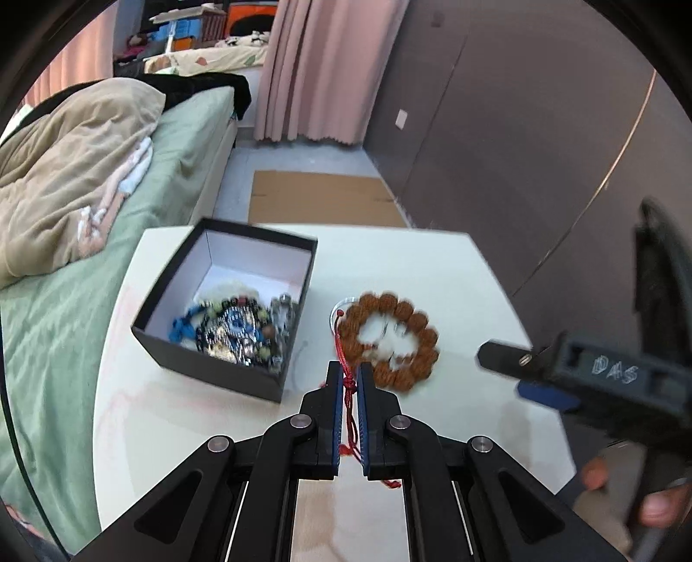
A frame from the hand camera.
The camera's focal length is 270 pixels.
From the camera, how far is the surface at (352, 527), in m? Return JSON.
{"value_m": 0.132}
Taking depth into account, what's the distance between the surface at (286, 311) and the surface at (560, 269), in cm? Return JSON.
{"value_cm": 62.0}
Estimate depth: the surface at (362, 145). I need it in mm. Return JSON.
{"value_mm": 1580}
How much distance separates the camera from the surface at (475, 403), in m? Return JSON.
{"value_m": 0.209}
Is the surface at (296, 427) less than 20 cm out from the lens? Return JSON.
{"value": true}
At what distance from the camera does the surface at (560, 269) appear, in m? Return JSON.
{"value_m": 0.479}
